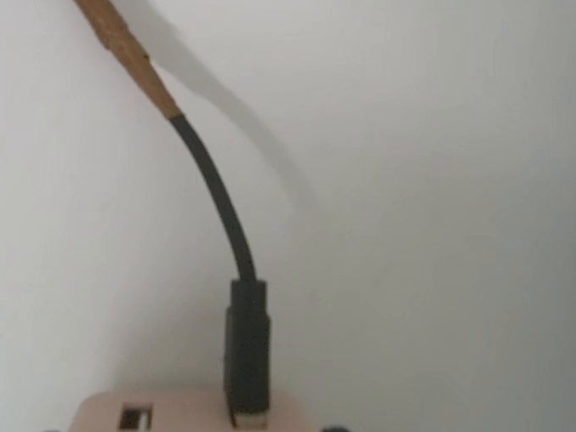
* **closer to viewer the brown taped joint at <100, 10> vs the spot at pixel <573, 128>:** the brown taped joint at <100, 10>
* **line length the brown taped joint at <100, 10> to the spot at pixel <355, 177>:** 6 centimetres
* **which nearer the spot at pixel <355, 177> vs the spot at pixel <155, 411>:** the spot at pixel <155, 411>
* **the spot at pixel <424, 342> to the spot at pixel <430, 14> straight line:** 6 centimetres
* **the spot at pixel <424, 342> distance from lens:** 13 centimetres
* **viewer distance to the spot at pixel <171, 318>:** 12 centimetres
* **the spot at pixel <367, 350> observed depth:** 12 centimetres
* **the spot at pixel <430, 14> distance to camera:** 12 centimetres
